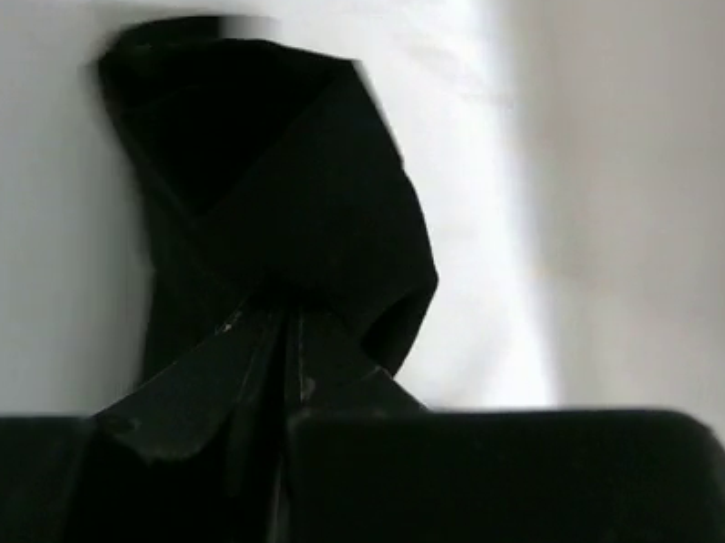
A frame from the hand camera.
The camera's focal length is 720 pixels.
Is point (456, 478) less than 0.06m out from the lens?
Options: Yes | No
Answer: Yes
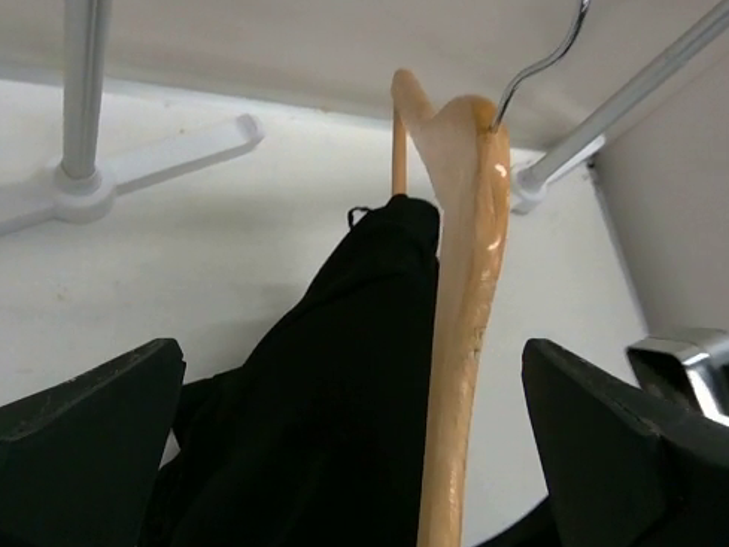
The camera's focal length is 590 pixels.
Is point (549, 121) less than 1m out from the lens?
Options: No | Yes
Answer: Yes
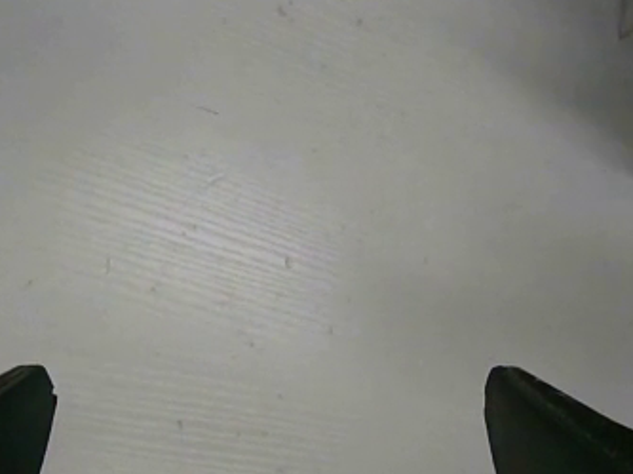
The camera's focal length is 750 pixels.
Is point (474, 120) less than 0.3m out from the lens?
Options: Yes | No
Answer: No
